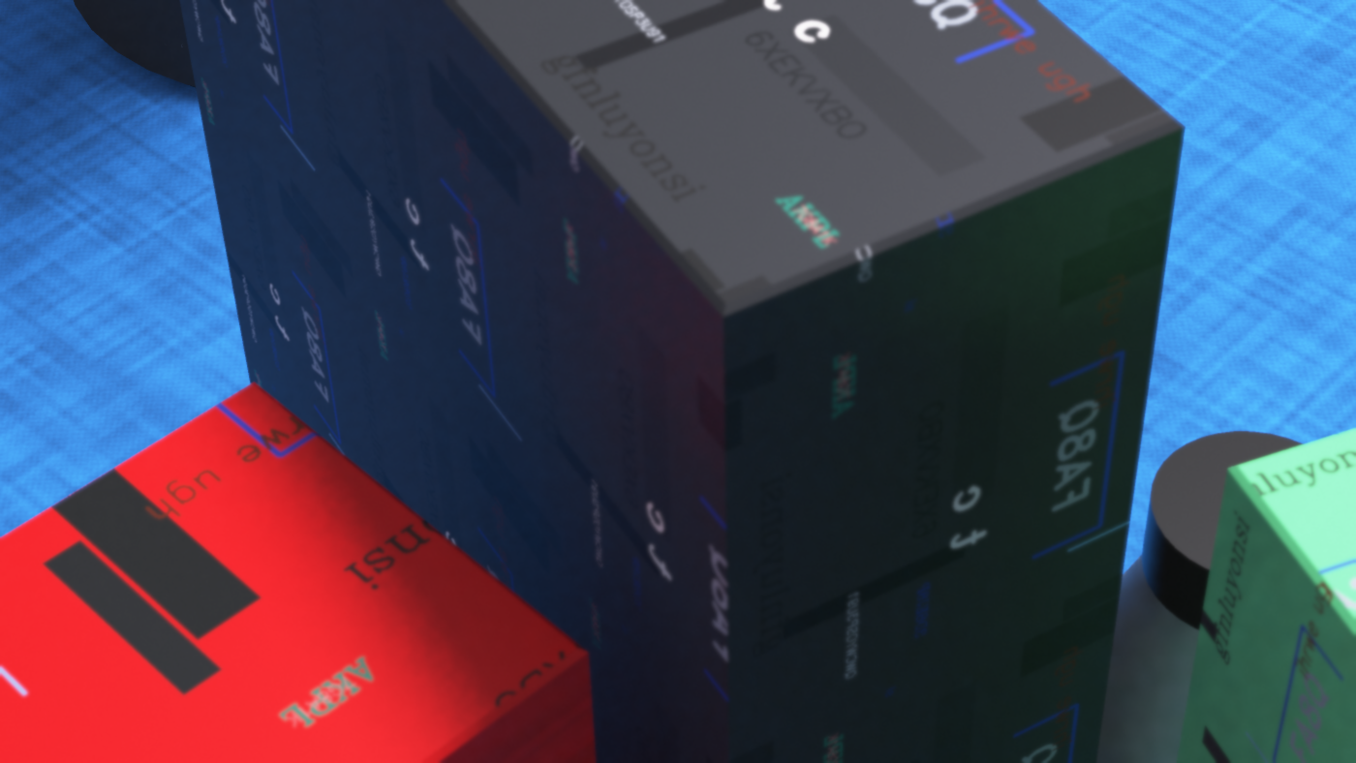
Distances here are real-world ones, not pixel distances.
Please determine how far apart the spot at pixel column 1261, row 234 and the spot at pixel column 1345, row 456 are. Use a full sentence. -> The distance of the spot at pixel column 1261, row 234 from the spot at pixel column 1345, row 456 is about 31.8 centimeters.
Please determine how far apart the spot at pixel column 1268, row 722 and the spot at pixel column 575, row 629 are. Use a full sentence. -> The distance of the spot at pixel column 1268, row 722 from the spot at pixel column 575, row 629 is about 9.4 centimeters.
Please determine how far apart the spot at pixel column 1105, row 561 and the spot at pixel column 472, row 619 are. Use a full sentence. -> The distance of the spot at pixel column 1105, row 561 from the spot at pixel column 472, row 619 is about 8.2 centimeters.
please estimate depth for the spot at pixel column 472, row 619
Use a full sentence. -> In camera coordinates, the spot at pixel column 472, row 619 has a depth of 30.8 centimeters.
